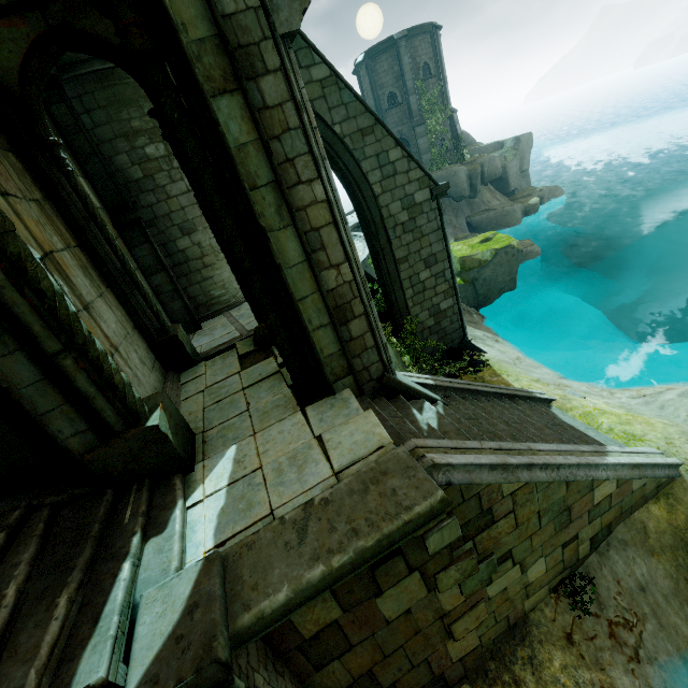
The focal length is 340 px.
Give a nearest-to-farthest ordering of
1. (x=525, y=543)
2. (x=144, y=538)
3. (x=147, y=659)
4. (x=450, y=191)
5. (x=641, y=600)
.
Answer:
1. (x=147, y=659)
2. (x=144, y=538)
3. (x=525, y=543)
4. (x=641, y=600)
5. (x=450, y=191)

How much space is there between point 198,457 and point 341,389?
2395 mm

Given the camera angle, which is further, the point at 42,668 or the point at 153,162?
the point at 153,162

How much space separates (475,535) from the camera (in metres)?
4.45

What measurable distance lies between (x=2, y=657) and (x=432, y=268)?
10.3 m

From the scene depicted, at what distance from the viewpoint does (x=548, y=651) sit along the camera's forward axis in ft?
18.1

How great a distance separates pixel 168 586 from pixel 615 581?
271 inches

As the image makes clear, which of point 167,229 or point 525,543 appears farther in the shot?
point 167,229

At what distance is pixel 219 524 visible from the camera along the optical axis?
3975 millimetres

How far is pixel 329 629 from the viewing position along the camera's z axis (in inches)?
156

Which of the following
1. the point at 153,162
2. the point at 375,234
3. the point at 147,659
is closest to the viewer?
the point at 147,659

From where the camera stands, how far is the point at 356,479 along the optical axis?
12.5 feet

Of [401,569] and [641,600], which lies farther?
[641,600]

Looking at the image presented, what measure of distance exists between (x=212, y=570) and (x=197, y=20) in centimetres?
542

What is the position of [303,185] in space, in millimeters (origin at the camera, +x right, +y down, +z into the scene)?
(-517, -2035, 4414)

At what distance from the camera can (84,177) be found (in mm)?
9680

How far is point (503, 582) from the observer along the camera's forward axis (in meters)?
5.09

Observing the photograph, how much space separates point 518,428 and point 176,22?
23.7 feet

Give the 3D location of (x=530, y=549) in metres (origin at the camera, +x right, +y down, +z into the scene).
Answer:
(2.76, 3.04, 5.08)

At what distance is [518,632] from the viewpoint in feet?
18.7

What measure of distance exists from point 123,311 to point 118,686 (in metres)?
6.59

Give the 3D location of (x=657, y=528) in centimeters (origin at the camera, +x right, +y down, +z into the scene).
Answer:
(531, 312, 583)

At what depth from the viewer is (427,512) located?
3.28m
